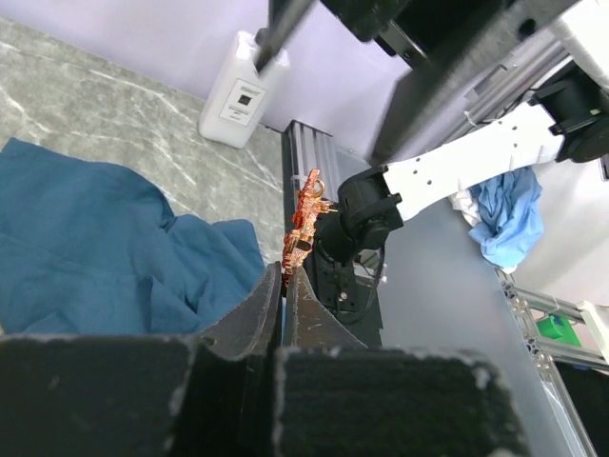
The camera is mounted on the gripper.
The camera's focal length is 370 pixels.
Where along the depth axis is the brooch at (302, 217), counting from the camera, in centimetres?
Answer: 14.2
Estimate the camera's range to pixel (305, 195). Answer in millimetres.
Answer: 142
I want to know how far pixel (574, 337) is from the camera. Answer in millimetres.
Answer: 842
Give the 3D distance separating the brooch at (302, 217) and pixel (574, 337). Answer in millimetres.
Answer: 968
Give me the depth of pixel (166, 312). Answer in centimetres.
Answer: 35.2
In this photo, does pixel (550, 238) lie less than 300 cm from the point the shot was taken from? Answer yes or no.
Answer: yes
